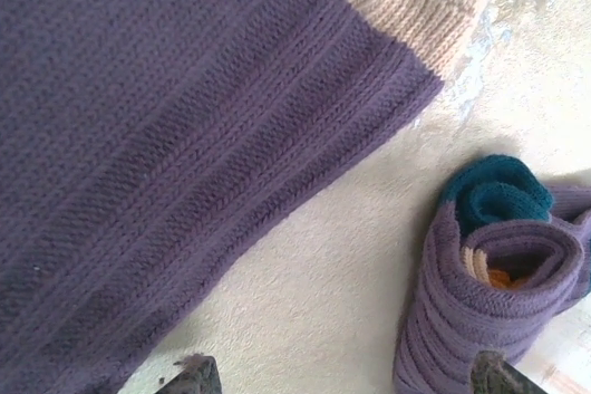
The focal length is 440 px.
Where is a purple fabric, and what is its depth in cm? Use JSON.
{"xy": [459, 317], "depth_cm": 12.6}
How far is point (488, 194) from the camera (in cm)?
14.1
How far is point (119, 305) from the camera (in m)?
0.079
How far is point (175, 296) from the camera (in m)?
0.086
